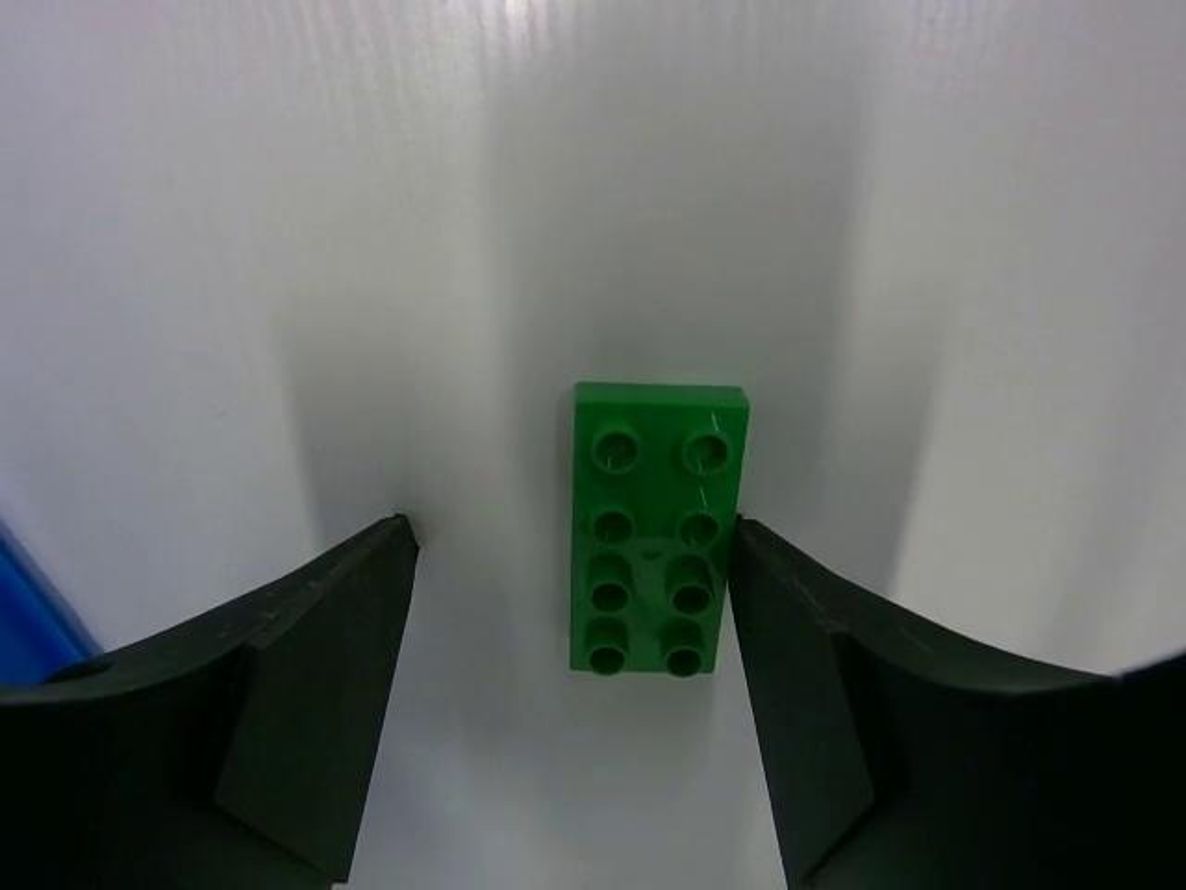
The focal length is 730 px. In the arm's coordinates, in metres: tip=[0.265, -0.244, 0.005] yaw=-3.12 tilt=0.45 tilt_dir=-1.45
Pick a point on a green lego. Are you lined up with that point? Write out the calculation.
Green lego: at (656, 449)
Where the gripper would land: (567, 536)
Offset right in the image ≈ 0.018 m
Offset up in the image ≈ 0.025 m
Image right, in the arm's axes = (cos(yaw), sin(yaw)) = (cos(-3.12), sin(-3.12)) = (-1.000, -0.022)
Image up, in the arm's axes = (-sin(yaw), cos(yaw)) = (0.022, -1.000)
Move = offset right * image right + offset up * image up = 0.018 * (-1.000, -0.022) + 0.025 * (0.022, -1.000) = (-0.017, -0.025) m
New position = tip + move = (0.265, -0.244) + (-0.017, -0.025) = (0.248, -0.269) m
Distance to move = sqrt((-0.017)^2 + (-0.025)^2) = 0.030 m
Lined up (within 0.02 m)? 0.030 >= 0.02, so no
